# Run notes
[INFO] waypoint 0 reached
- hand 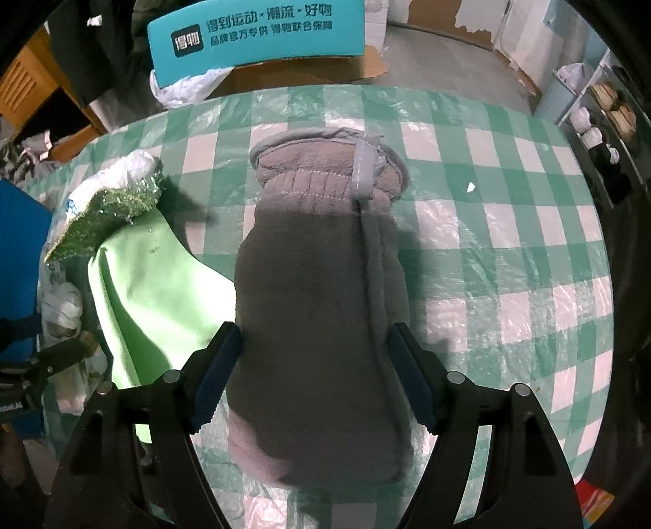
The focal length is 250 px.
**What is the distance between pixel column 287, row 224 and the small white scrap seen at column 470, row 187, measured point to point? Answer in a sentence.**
A straight line from pixel column 287, row 224 to the small white scrap seen at column 470, row 187 would be 14.5 cm long.

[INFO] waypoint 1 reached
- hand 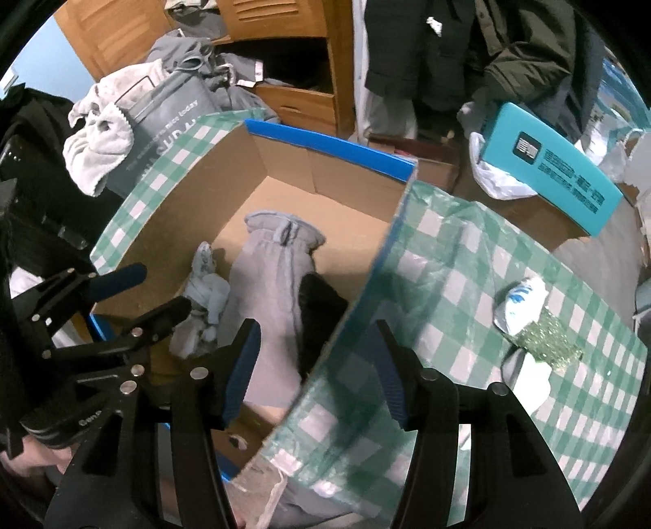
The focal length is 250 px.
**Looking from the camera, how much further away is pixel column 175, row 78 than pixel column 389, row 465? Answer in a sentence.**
From the viewpoint, pixel column 175, row 78 is farther than pixel column 389, row 465 by approximately 19.0 cm.

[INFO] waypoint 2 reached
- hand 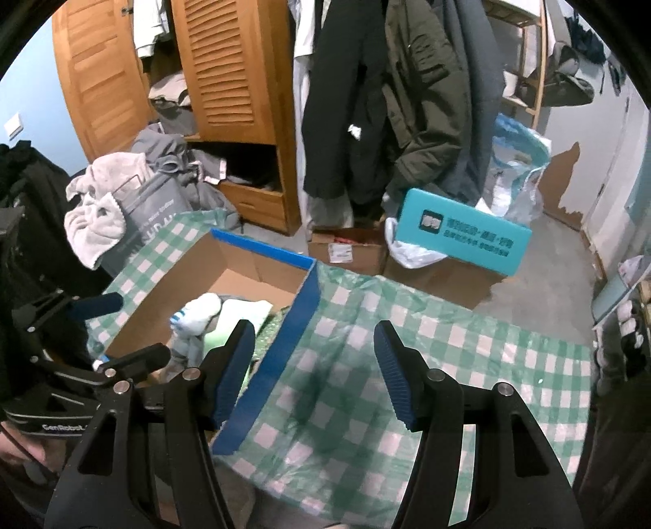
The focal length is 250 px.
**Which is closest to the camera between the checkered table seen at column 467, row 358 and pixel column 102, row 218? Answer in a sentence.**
Of the checkered table seen at column 467, row 358 and pixel column 102, row 218, the lower depth value goes to the checkered table seen at column 467, row 358.

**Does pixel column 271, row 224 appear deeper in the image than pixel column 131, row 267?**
Yes

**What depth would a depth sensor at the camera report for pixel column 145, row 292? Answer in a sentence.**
Looking through the camera, pixel column 145, row 292 is about 49.0 cm away.

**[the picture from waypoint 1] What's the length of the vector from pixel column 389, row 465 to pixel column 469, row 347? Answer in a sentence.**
The 3D distance between pixel column 389, row 465 and pixel column 469, row 347 comes to 15.9 cm.

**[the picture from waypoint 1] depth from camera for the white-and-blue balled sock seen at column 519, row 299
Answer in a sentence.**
The estimated depth of the white-and-blue balled sock seen at column 519, row 299 from the camera is 19.9 cm.

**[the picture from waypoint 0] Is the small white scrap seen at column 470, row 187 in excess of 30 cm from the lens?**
No

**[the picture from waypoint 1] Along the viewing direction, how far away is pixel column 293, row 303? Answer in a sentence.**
Measured from the camera, pixel column 293, row 303 is 24.7 cm away.

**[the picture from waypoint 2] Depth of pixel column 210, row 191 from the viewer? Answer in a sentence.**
The distance between the lens and pixel column 210, row 191 is 101.0 cm.

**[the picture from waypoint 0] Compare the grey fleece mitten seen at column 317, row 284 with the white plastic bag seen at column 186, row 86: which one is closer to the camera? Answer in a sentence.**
Between the white plastic bag seen at column 186, row 86 and the grey fleece mitten seen at column 317, row 284, the nearer to the camera turns out to be the grey fleece mitten.

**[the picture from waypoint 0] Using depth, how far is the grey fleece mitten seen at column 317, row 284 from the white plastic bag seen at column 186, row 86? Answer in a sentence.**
Taking depth into account, the grey fleece mitten seen at column 317, row 284 and the white plastic bag seen at column 186, row 86 are 41.0 cm apart.

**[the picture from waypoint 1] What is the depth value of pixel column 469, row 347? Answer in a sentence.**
The range from the camera to pixel column 469, row 347 is 23.4 cm.

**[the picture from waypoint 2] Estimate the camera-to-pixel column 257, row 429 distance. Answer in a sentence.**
The camera sees pixel column 257, row 429 at a depth of 30.6 cm.

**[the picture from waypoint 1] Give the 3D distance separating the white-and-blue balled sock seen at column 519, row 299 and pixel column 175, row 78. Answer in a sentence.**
The estimated distance from pixel column 175, row 78 to the white-and-blue balled sock seen at column 519, row 299 is 72.2 cm.

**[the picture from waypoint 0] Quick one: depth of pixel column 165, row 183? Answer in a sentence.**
The camera is separated from pixel column 165, row 183 by 17.9 cm.

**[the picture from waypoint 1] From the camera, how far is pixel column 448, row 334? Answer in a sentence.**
Pixel column 448, row 334 has a depth from the camera of 23.8 cm.

